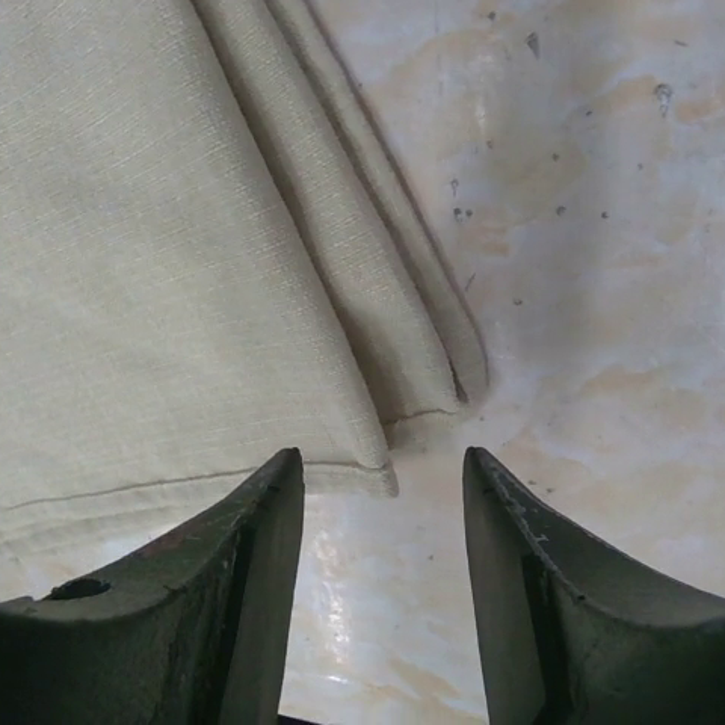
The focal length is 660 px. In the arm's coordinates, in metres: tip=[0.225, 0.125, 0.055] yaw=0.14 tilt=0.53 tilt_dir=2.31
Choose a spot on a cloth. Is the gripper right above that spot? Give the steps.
Cloth: pixel (109, 293)
Spot straight below the gripper: (431, 381)
Error right in the picture: about -0.105 m
Error up in the picture: about 0.015 m
Picture right, in the arm's axes = (cos(yaw), sin(yaw)) = (cos(0.14), sin(0.14)) = (0.990, 0.140)
Picture up, in the arm's axes = (-sin(yaw), cos(yaw)) = (-0.140, 0.990)
Move = error right * picture right + error up * picture up = -0.105 * (0.990, 0.140) + 0.015 * (-0.140, 0.990) = (-0.106, 0.000) m
New position = tip + move = (0.225, 0.125) + (-0.106, 0.000) = (0.119, 0.125) m
Length of the move = sqrt((-0.106)^2 + 0.000^2) = 0.106 m
Lined up (within 0.02 m)? 0.106 >= 0.02, so no
